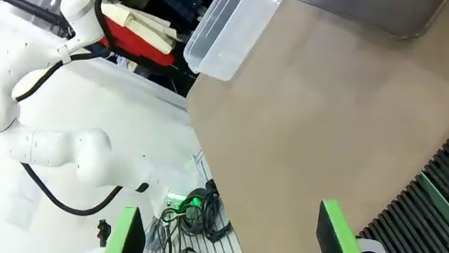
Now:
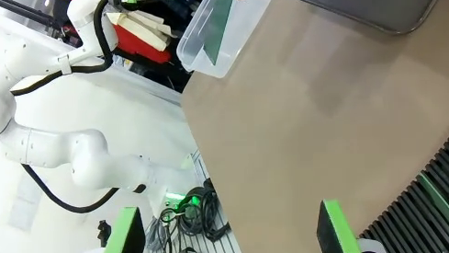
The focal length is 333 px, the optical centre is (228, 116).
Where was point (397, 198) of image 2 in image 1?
[396, 197]
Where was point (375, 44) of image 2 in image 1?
[378, 50]
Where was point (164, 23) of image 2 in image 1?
[171, 26]
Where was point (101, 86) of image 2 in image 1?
[105, 87]
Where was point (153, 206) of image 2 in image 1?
[154, 206]
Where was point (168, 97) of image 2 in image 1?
[171, 100]
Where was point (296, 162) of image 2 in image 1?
[299, 163]
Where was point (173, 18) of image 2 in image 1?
[179, 22]
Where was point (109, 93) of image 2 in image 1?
[114, 93]
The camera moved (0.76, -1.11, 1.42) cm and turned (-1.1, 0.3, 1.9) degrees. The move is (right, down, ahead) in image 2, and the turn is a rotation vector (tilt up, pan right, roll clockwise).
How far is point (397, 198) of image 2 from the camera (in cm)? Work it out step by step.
In image 1: (396, 197)
Lens distortion: too large to triangulate
Depth ~ 33.1 cm
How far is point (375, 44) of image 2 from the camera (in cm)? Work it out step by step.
In image 1: (378, 50)
Lens distortion: too large to triangulate
Depth ~ 46.2 cm
